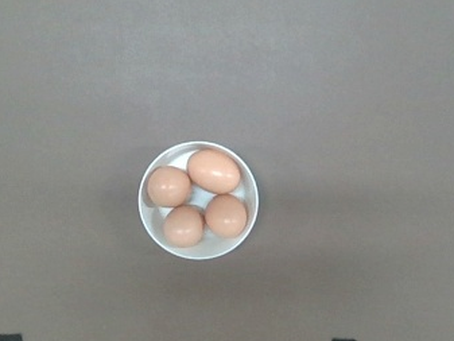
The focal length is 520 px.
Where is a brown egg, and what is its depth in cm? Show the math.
Pixel: (214, 171)
Edge pixels: (191, 156), (236, 186)
Size in pixels = sqrt((236 - 191)**2 + (186 - 156)**2) = 54 px
Physical size ~ 5.4 cm
Distance = focal length * physical size / size in pixels = 520 * 5.4 / 54 = 52.0 cm
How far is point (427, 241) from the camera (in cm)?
56.7
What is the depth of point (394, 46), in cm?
54.5
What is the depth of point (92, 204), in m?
0.569
